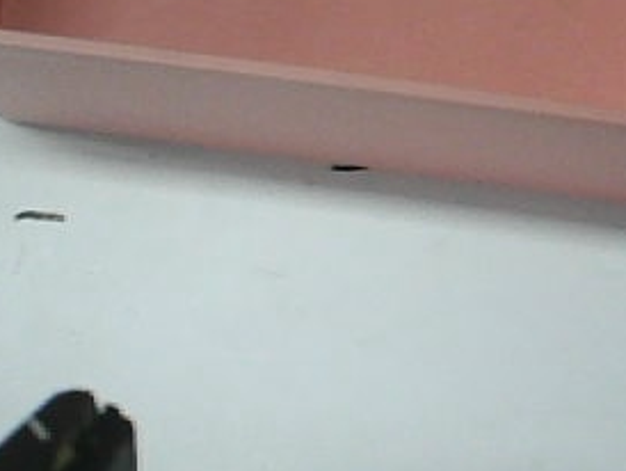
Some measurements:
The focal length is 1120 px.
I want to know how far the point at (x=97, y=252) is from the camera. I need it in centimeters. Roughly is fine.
36 centimeters
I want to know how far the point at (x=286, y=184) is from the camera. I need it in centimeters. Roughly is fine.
36 centimeters
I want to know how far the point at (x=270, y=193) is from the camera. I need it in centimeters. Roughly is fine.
36 centimeters
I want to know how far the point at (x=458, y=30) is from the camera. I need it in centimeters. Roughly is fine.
36 centimeters
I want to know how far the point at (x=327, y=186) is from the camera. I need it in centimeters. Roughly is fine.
36 centimeters
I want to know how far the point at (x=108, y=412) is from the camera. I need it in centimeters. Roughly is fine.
11 centimeters
